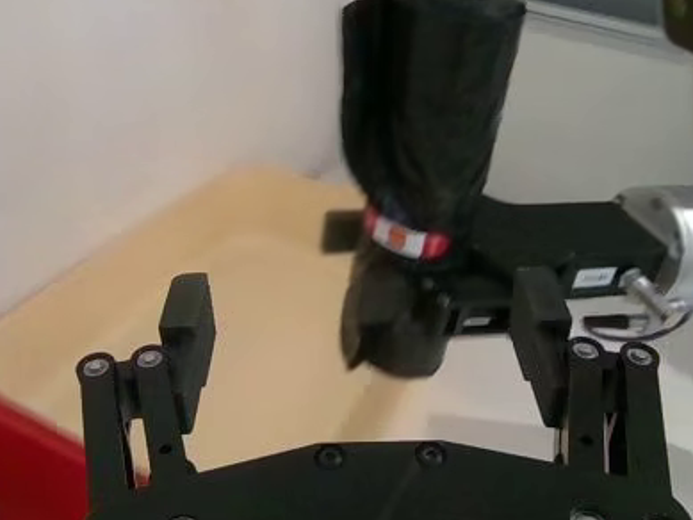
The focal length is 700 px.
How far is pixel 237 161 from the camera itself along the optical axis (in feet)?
2.260

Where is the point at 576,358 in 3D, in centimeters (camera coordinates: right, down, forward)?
(5.0, 2.1, 15.4)

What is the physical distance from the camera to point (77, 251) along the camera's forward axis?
0.509m

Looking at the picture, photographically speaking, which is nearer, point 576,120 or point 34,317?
point 34,317

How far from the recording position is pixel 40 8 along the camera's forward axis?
397mm

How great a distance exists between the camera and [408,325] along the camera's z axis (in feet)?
0.963

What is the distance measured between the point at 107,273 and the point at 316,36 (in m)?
0.362

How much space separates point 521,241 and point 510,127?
71.6 cm

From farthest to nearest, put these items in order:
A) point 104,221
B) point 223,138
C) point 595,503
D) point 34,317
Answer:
point 223,138, point 104,221, point 34,317, point 595,503

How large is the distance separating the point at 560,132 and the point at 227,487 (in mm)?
917

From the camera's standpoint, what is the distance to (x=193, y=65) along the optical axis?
55.8 centimetres

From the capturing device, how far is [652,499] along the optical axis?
4.51 inches

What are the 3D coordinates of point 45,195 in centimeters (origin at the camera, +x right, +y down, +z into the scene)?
(-19.8, -4.3, 45.6)

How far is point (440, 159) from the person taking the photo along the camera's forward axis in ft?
0.832

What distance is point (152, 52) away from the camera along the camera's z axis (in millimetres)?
505

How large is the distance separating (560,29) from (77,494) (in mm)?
789

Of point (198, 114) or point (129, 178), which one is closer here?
point (129, 178)

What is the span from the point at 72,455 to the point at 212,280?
30.8cm

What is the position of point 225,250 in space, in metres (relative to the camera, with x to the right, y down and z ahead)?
(-0.122, -0.010, 0.709)

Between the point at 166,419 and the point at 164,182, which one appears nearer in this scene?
the point at 166,419

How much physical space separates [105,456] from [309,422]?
41.6 centimetres

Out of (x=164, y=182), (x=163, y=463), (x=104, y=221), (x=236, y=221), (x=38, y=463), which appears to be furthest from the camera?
(x=236, y=221)

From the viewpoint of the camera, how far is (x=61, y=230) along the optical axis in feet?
1.586
